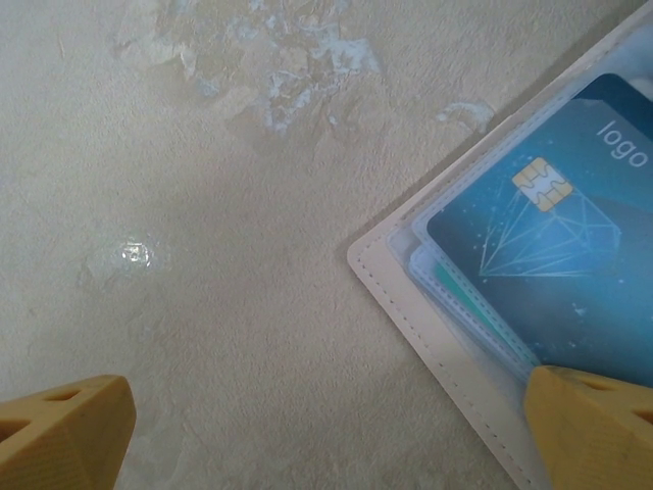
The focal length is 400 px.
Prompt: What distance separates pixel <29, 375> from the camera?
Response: Roughly 151 mm.

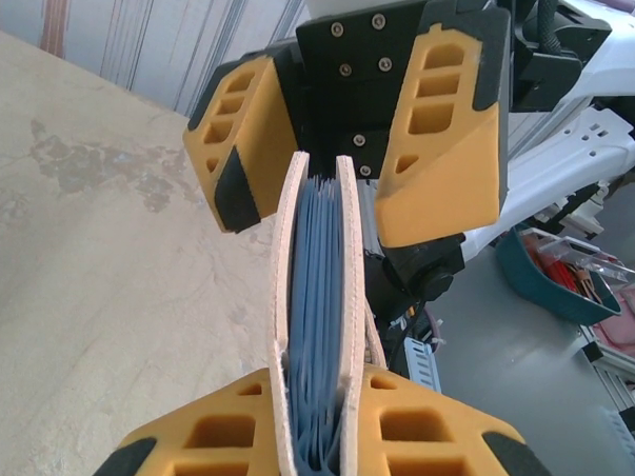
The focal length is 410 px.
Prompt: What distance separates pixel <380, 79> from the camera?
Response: Roughly 156 mm.

